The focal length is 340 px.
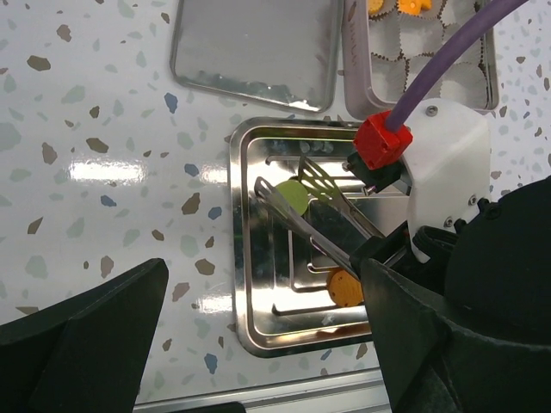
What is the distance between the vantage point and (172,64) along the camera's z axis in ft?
1.14

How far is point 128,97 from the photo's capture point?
1.103ft

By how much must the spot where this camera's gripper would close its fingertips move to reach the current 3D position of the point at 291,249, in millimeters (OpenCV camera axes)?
(20, 20, 228)

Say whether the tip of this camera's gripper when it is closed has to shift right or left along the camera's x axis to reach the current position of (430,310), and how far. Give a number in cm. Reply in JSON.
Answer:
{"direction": "right", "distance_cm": 4.7}

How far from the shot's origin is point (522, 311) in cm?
7.6

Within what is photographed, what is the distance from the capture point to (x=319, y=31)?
40.4 centimetres

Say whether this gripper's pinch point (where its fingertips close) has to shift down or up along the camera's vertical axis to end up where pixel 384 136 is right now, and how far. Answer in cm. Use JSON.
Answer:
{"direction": "up", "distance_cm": 5.7}

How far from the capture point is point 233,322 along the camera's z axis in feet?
1.16

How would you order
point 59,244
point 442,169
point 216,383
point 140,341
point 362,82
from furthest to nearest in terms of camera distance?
point 362,82 → point 216,383 → point 59,244 → point 442,169 → point 140,341

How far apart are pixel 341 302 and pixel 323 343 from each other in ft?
0.16

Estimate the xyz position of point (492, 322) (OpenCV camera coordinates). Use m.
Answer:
(0.049, 0.026, 0.078)

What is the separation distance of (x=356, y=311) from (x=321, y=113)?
0.24m

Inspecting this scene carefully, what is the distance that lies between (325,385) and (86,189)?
32.8 centimetres

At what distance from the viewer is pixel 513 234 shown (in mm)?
85

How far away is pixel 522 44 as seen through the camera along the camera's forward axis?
19.88 inches

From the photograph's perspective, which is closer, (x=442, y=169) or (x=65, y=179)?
(x=442, y=169)

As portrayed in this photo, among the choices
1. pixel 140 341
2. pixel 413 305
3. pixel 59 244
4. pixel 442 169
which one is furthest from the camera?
pixel 59 244

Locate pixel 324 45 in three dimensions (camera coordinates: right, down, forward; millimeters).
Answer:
(52, -199, 404)

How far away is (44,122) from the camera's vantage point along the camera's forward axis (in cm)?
31.3

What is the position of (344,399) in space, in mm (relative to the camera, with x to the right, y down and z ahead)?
(74, 220, 384)

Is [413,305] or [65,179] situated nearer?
[413,305]

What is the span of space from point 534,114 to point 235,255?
497mm

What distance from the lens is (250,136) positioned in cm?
36.6

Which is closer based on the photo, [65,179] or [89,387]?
[89,387]

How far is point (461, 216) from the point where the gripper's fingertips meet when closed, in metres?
0.11

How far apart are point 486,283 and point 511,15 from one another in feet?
1.96

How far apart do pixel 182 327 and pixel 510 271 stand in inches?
12.52
